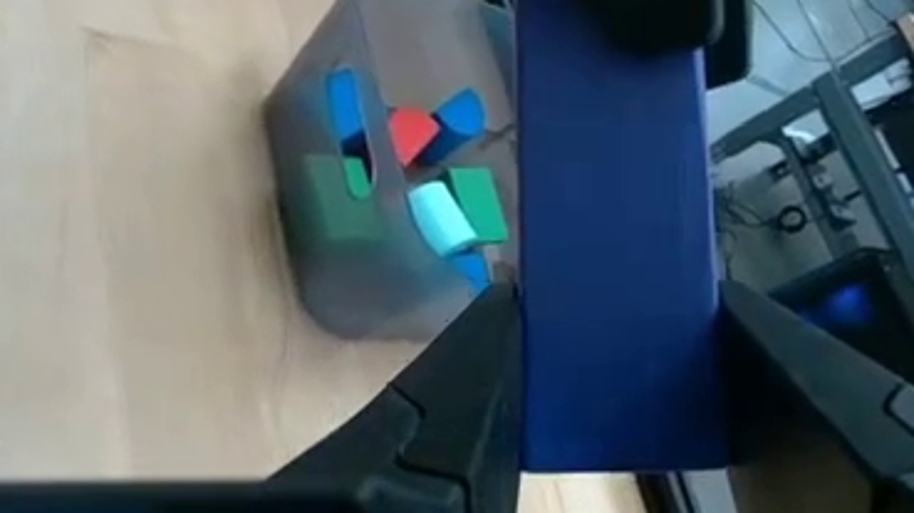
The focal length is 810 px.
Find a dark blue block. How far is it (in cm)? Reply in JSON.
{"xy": [613, 152], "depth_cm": 10.3}
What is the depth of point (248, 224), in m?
0.32
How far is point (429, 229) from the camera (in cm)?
33.7
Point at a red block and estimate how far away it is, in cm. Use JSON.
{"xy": [414, 127], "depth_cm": 37.1}
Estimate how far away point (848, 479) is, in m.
0.06
